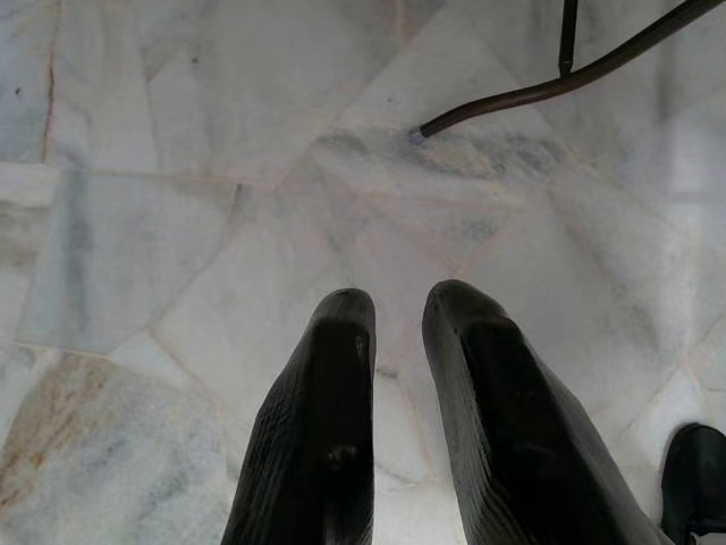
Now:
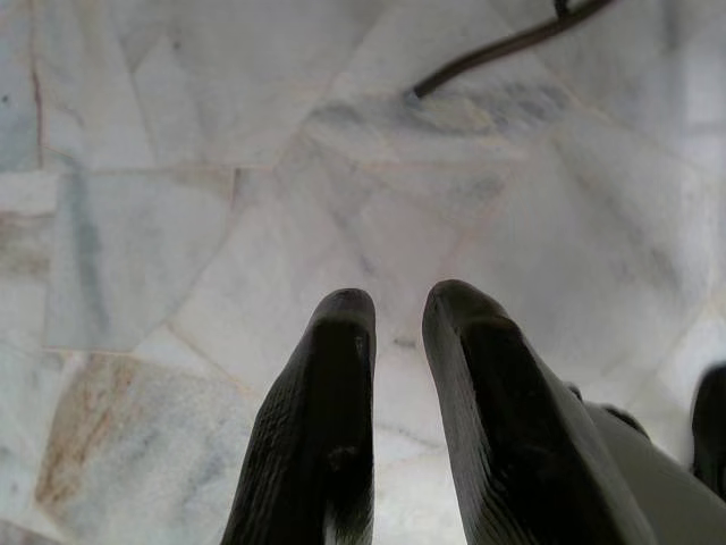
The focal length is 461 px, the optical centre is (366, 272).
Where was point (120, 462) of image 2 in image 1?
[80, 469]
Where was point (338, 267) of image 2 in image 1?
[328, 291]
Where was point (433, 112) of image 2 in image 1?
[436, 153]
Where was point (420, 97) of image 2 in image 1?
[425, 136]
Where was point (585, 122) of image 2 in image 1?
[579, 177]
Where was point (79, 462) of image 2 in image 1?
[36, 465]
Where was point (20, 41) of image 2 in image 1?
[42, 39]
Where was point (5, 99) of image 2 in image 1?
[17, 91]
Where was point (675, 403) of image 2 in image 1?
[647, 458]
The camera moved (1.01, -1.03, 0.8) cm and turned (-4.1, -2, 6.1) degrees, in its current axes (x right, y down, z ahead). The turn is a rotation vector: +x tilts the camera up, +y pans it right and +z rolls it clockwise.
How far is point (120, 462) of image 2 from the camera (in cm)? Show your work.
In image 1: (80, 469)
Lens distortion: small
Without the rotation = (80, 469) rotated by (4.1, 2, -6.1) degrees = (129, 454)
Disparity in x = 129 - 120 = 9 px, too small to triangulate
Estimated depth ≈ 76.3 cm
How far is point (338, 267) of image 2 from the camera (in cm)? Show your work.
In image 1: (328, 291)
Lens distortion: small
Without the rotation = (328, 291) rotated by (4.1, 2, -6.1) degrees = (345, 261)
Disparity in x = 345 - 338 = 7 px, too small to triangulate
Estimated depth ≈ 72.2 cm
